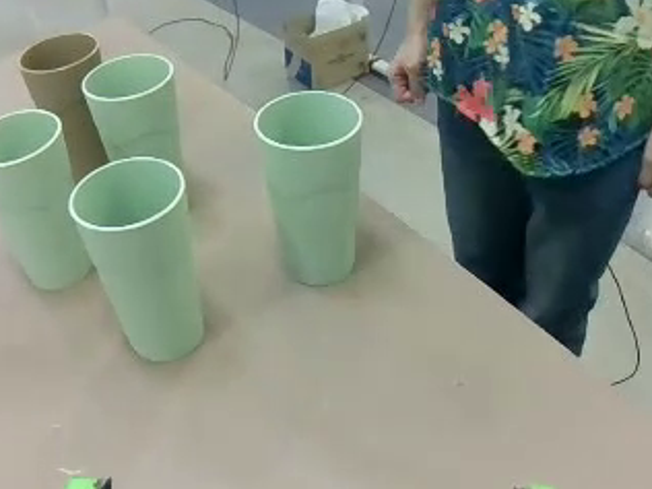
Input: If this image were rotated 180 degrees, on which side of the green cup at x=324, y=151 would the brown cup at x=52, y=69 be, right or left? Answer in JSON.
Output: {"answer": "right"}
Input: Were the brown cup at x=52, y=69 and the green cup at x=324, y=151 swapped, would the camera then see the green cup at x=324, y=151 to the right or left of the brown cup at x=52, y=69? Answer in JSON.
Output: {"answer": "left"}
